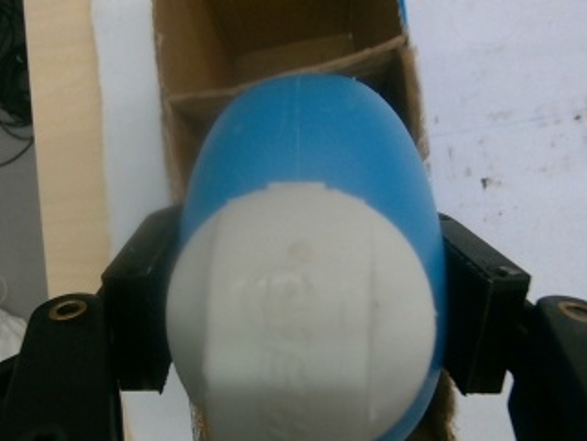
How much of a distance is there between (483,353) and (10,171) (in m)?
1.350

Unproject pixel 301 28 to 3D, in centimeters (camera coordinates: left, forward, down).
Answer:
(-0.6, 30.0, -14.4)

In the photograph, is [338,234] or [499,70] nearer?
[338,234]

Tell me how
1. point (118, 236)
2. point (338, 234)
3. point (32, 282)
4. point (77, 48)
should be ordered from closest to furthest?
point (338, 234), point (118, 236), point (77, 48), point (32, 282)

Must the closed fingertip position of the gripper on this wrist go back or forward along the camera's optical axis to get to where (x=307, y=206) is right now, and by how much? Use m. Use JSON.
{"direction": "back", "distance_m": 0.046}

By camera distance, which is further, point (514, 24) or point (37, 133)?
point (37, 133)

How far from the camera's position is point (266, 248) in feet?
0.202

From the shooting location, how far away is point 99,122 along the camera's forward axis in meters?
0.360

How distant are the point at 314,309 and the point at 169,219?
51mm

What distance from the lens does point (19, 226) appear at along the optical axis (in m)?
1.083

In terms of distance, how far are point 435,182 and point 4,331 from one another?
3.911ft

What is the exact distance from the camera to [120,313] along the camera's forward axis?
7.2 cm

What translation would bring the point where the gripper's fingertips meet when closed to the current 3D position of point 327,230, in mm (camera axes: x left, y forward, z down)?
(-6, -49, -6)

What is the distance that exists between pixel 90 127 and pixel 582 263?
41.5 cm

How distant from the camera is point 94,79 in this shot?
36.3 cm

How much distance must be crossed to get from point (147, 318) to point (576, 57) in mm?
351

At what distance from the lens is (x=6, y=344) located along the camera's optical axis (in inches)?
39.67

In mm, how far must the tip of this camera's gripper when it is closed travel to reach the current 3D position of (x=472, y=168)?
237

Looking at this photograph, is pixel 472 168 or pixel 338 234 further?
pixel 472 168

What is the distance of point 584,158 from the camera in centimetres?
29.8

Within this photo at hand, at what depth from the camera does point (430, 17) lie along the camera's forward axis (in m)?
0.316

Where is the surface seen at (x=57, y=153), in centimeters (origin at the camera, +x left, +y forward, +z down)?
(22.9, 36.6, -6.5)

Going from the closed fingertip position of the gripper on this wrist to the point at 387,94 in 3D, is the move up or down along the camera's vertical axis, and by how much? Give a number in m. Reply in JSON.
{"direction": "up", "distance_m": 0.061}

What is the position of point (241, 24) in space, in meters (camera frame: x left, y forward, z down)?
(0.038, 0.282, -0.140)

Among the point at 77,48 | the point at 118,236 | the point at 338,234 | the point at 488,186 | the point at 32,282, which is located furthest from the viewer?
the point at 32,282

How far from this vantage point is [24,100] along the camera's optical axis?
1.049 m

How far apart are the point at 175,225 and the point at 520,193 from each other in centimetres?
28.3
